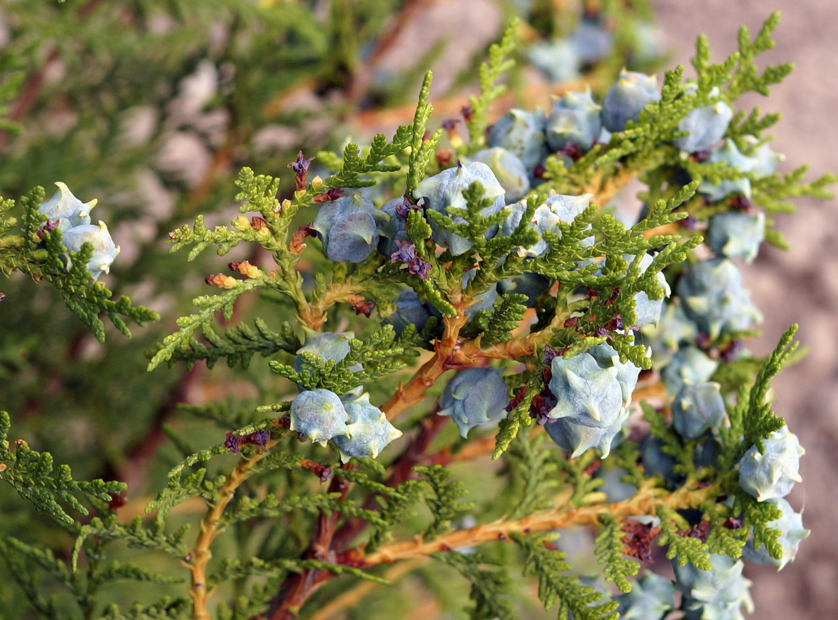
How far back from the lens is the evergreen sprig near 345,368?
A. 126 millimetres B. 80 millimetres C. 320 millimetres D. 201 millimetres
D
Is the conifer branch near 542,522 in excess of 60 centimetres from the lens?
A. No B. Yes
A
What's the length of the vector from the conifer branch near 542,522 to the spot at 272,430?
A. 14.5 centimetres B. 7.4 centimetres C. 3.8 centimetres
B
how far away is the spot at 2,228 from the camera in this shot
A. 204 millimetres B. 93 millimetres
A
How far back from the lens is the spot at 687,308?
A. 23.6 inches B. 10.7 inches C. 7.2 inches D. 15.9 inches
B
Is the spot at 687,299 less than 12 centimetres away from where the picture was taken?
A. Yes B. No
B
